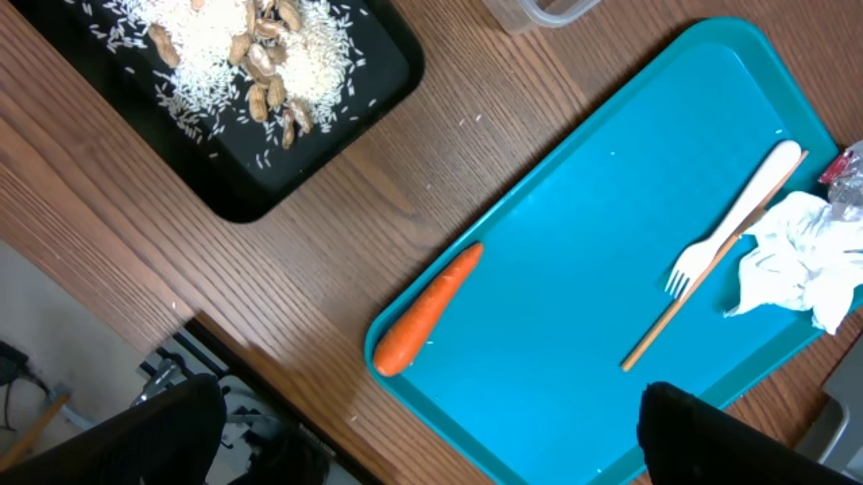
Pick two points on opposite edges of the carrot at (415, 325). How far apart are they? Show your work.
True size ≈ 13.4 cm
Edges: (380, 372), (477, 242)
Size in the image = √((477 − 380)² + (372 − 242)²) = 162 px
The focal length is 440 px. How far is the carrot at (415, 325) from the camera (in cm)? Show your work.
Distance from the camera = focal length × true size / size in the image = 440 × 13.4 / 162 = 36.4 cm
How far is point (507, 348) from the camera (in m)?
0.395
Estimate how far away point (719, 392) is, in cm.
41.8
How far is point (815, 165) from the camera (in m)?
0.365
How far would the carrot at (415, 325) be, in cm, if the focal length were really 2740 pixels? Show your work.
Distance from the camera = focal length × true size / size in the image = 2740 × 13.4 / 162 = 226.6 cm
